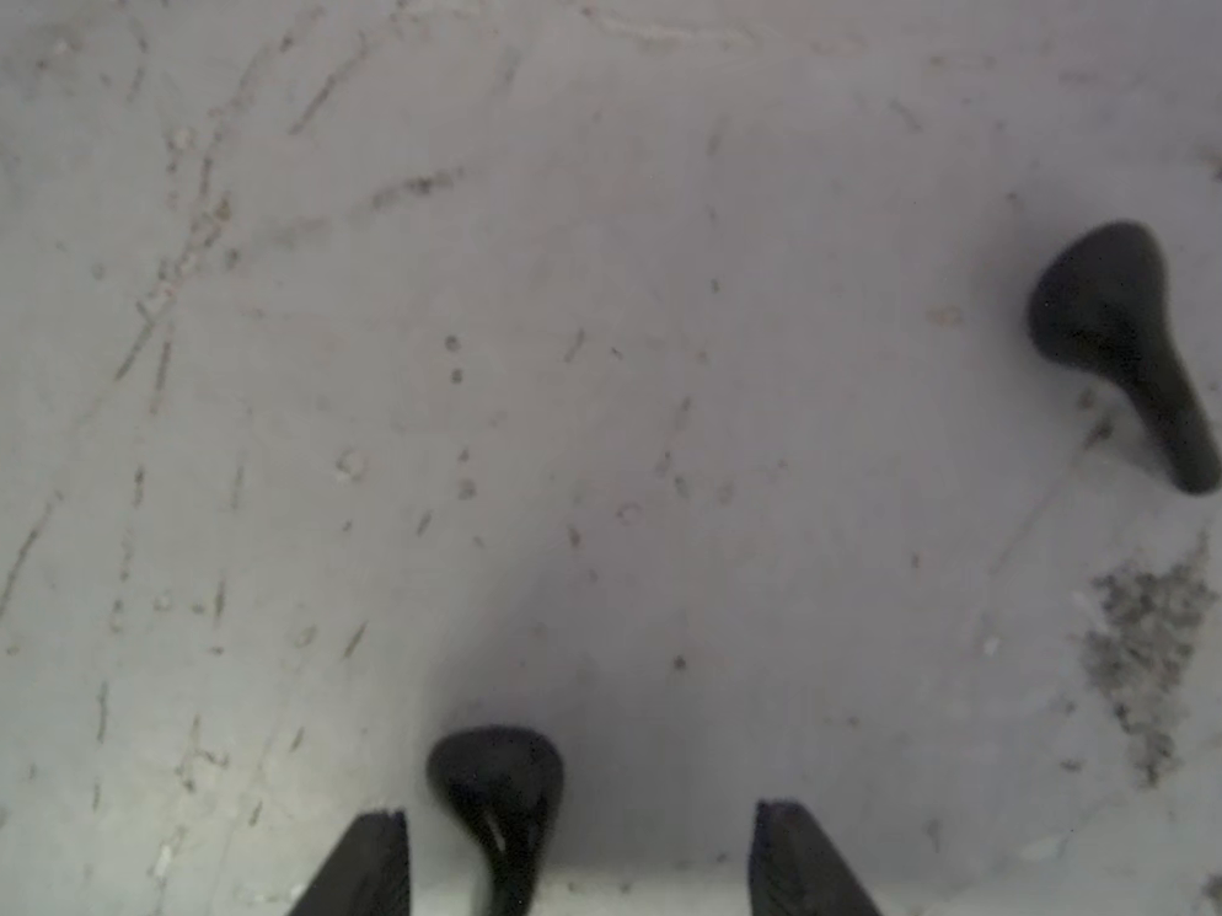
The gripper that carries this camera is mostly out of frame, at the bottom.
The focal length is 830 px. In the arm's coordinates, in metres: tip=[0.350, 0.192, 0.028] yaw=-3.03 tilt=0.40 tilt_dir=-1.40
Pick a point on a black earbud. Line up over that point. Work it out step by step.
Black earbud: at (1098, 305)
Going straight down, the gripper lands at: (578, 799)
Offset right in the picture ≈ 0.057 m
Offset up in the picture ≈ 0.059 m
Picture right, in the arm's axes = (cos(yaw), sin(yaw)) = (cos(-3.03), sin(-3.03)) = (-0.994, -0.111)
Picture up, in the arm's axes = (-sin(yaw), cos(yaw)) = (0.111, -0.994)
Move = offset right × picture right + offset up × picture up = 0.057 × (-0.994, -0.111) + 0.059 × (0.111, -0.994) = (-0.050, -0.065) m
New position = tip + move = (0.350, 0.192) + (-0.050, -0.065) = (0.300, 0.127) m
Length of the move = √((-0.050)² + (-0.065)²) = 0.082 m
Lined up before moving (within 0.02 m)? 0.082 ≥ 0.02, so no
